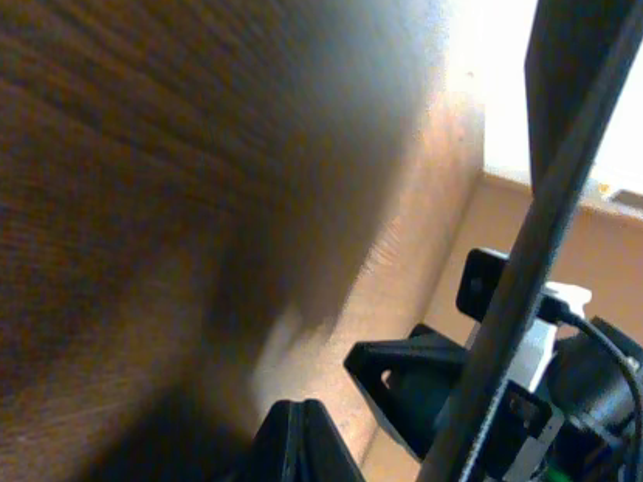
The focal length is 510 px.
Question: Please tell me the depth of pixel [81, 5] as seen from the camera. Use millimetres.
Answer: Roughly 88 millimetres from the viewpoint.

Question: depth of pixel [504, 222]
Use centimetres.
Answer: Close to 93.4 centimetres.

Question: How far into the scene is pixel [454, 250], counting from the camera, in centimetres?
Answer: The depth is 93.3 centimetres.

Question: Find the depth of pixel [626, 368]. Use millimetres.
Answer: Pixel [626, 368] sits about 307 millimetres away.

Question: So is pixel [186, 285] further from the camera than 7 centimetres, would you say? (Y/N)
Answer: Y

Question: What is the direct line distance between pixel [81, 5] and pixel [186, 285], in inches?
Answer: I get 3.3 inches.

